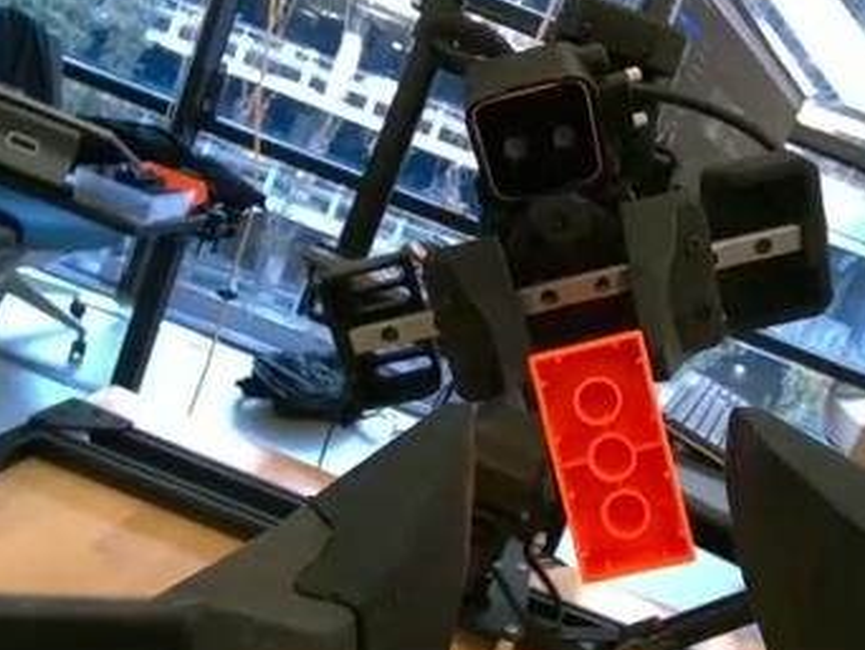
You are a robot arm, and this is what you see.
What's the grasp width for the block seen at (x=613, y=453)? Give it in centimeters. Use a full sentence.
For the block seen at (x=613, y=453), the width is 3.5 centimeters.
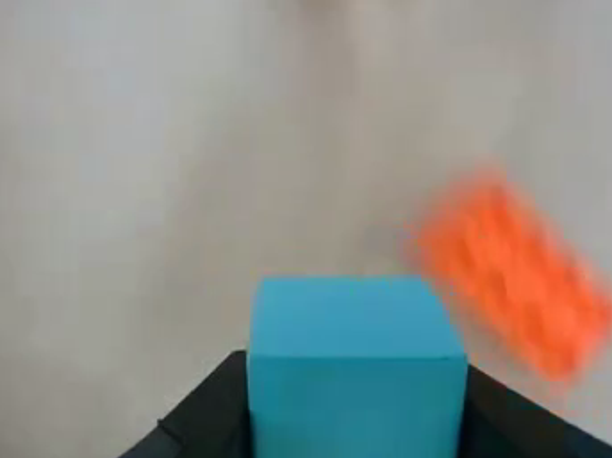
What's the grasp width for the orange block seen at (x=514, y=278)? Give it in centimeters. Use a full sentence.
For the orange block seen at (x=514, y=278), the width is 3.4 centimeters.
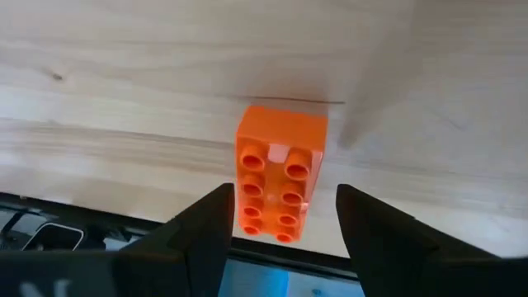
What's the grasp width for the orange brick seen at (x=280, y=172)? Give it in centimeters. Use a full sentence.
For the orange brick seen at (x=280, y=172), the width is 3.1 centimeters.
